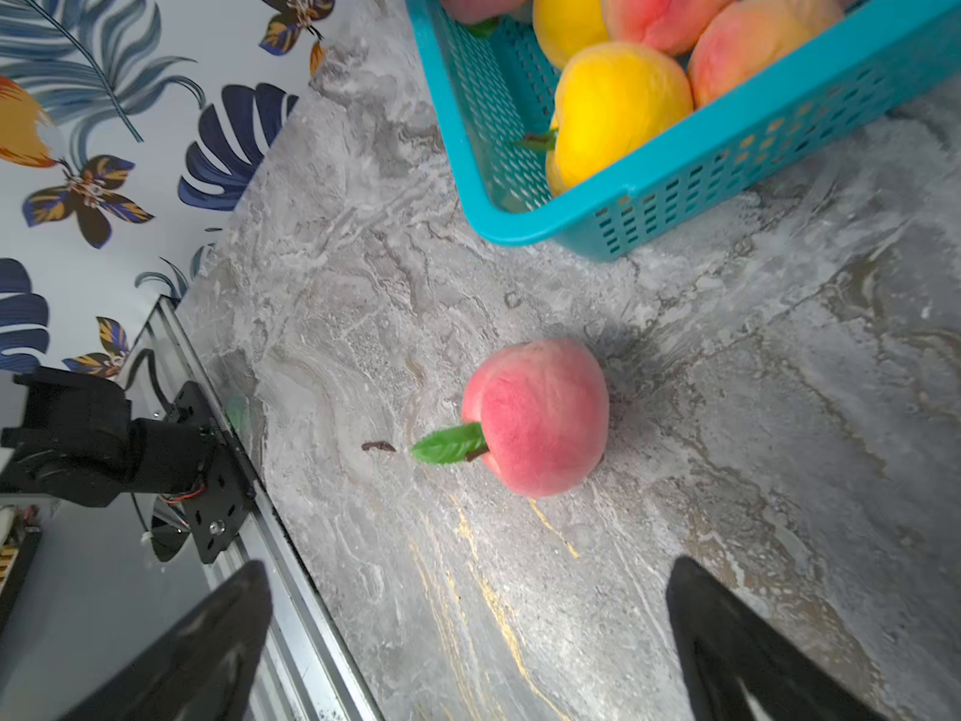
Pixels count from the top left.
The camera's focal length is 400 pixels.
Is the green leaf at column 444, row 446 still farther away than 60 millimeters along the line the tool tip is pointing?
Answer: yes
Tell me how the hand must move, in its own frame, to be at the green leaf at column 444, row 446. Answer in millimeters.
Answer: 15 millimeters left, 38 millimeters down, 95 millimeters forward
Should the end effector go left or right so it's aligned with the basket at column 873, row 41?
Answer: right
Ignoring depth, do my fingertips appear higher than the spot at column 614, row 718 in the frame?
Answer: yes
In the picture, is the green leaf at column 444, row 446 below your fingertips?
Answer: no
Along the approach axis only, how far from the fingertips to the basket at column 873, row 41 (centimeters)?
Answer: 8.4 centimeters
